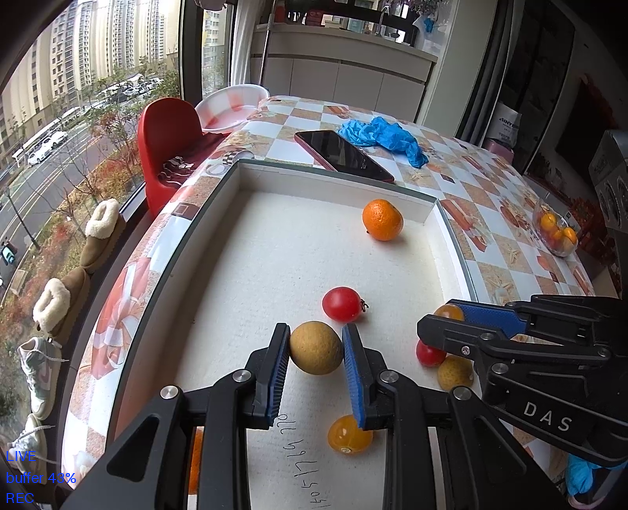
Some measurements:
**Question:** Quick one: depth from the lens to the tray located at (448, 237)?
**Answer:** 198 mm, roughly.

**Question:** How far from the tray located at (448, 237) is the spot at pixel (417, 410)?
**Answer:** Looks like 179 mm.

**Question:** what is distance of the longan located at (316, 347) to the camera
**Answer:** About 104 mm.

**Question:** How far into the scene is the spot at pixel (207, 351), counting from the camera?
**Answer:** Its depth is about 133 mm.

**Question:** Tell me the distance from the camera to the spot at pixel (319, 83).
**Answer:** I'd say 1219 mm.

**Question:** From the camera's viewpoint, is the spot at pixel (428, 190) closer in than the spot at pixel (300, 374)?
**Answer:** No

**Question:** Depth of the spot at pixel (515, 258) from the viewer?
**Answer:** Approximately 247 mm.

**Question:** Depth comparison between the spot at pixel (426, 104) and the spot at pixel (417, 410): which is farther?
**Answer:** The spot at pixel (426, 104) is further.

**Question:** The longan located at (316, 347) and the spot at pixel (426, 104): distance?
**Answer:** Close to 1696 mm.

